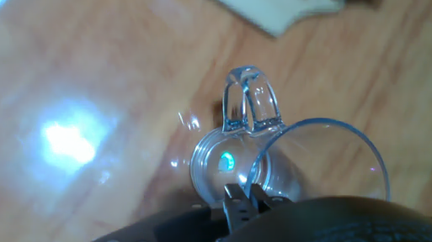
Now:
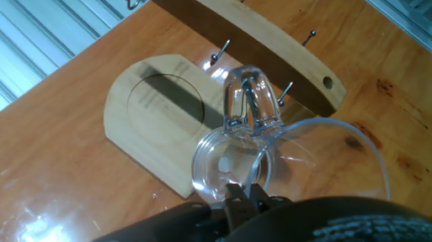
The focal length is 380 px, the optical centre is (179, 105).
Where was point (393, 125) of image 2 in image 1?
out of view
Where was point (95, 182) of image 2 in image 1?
[174, 30]
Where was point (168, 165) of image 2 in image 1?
[253, 4]
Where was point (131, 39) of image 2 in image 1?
out of view
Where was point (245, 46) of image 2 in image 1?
out of view
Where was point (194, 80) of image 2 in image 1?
out of view
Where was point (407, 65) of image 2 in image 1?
out of view
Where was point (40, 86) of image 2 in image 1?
out of view
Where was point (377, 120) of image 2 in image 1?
out of view
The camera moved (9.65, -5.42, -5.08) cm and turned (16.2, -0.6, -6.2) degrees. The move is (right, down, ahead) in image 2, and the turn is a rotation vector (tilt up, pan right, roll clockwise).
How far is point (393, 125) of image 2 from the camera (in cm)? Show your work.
Same point in image 1: out of view, so can't triangulate
Estimated depth ≈ 53.6 cm
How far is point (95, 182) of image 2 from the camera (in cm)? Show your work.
Same point in image 1: (174, 30)
Lens distortion: small
Corrected for the turn = (174, 30) rotated by (-16.2, 0.6, 6.2) degrees = (180, 138)
Shift in x = 180 - 95 = 85 px
Pixels from centre = 180 - 179 = 1 px
Depth = (focal length · move right - pixels from centre · move ahead) / shift = (380 · 9.65 - 1 · (-5.08)) / 85 = (3667 - (-5.08)) / 85 = 3672.08 / 85 = 43.2 cm
